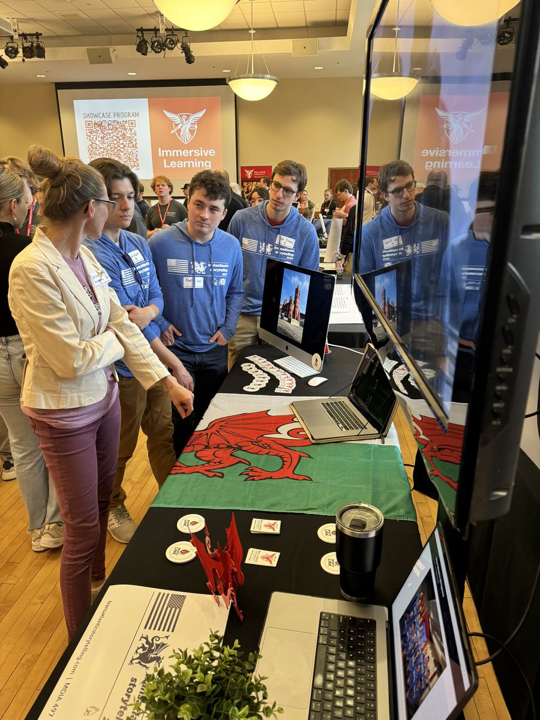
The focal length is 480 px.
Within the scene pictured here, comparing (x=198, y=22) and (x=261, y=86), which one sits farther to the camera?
(x=261, y=86)

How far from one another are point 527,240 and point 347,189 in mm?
5457

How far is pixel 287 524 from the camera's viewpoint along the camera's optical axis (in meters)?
1.15

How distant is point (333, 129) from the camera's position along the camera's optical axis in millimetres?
8891

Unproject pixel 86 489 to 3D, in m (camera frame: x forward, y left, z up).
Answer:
(1.45, 0.55, -0.39)

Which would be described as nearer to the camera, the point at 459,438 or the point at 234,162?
the point at 459,438

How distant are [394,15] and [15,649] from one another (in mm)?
2263

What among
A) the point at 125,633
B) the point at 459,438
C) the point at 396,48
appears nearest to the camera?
the point at 459,438

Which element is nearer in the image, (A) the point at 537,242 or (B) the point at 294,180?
(A) the point at 537,242

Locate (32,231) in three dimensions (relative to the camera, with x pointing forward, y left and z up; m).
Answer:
(2.90, 1.44, 0.78)

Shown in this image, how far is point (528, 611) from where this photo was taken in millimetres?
1206

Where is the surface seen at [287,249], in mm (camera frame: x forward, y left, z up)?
(2676, -95, 615)

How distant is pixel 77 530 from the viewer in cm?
146

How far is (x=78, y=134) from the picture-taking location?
9.31 metres

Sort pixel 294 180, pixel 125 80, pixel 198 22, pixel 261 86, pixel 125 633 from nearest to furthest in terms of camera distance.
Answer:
pixel 125 633
pixel 294 180
pixel 198 22
pixel 261 86
pixel 125 80

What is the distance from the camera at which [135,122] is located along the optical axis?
9.09 m

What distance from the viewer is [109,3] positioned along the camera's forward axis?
6.11 meters

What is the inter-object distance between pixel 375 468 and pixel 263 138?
899 cm

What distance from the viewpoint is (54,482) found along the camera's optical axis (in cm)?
144

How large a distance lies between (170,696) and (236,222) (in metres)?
2.50

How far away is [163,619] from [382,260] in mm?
951

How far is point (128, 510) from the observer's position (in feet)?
7.97

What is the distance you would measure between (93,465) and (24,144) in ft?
34.5
